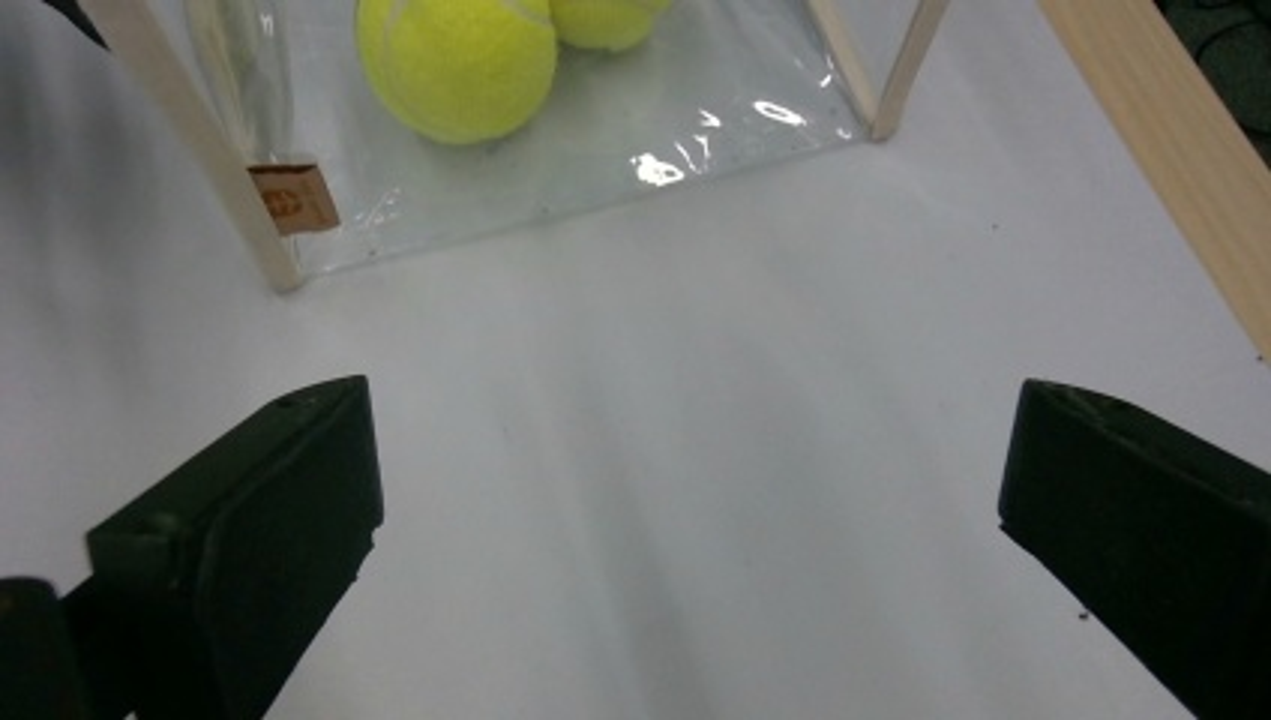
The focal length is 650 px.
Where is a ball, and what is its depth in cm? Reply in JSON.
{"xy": [457, 58], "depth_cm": 20.0}
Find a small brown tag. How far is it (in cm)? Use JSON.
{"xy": [292, 196], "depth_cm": 18.5}
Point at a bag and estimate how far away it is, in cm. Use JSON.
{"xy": [675, 121], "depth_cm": 26.8}
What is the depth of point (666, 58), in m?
0.278
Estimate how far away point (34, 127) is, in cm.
23.3
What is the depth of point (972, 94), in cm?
29.4
